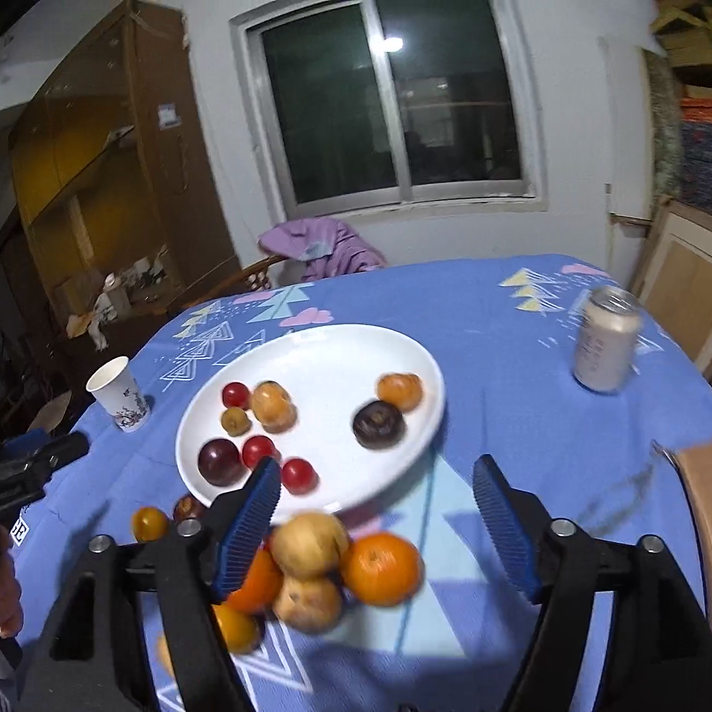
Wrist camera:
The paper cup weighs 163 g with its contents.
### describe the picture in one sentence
A gripper is over a table with a blue patterned cloth, holding a white plate of small fruit, more fruit beside it, a paper cup and a drink can, with a window behind.

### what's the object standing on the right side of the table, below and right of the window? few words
a drink can

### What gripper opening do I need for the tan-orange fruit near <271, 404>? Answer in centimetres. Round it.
around 4 cm

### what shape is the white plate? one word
round

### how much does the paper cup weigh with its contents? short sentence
The paper cup weighs 163 g with its contents.

